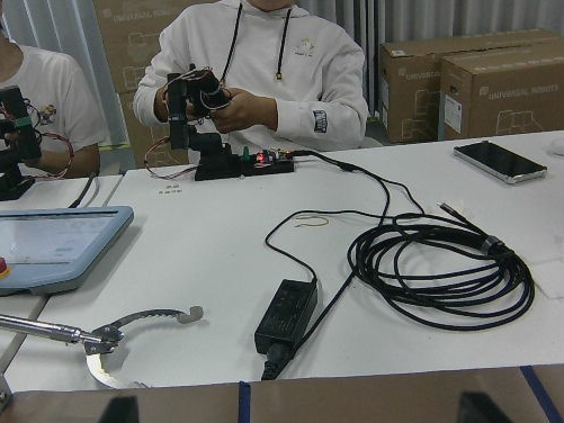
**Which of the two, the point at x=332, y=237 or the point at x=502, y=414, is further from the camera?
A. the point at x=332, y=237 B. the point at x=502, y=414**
A.

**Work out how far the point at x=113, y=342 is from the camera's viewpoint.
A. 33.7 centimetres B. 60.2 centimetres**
B.

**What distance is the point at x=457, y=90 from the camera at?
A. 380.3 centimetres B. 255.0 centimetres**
B.

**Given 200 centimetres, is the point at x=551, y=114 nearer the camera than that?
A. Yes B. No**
B.

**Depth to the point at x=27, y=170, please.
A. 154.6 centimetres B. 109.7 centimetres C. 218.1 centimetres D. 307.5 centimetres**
B.

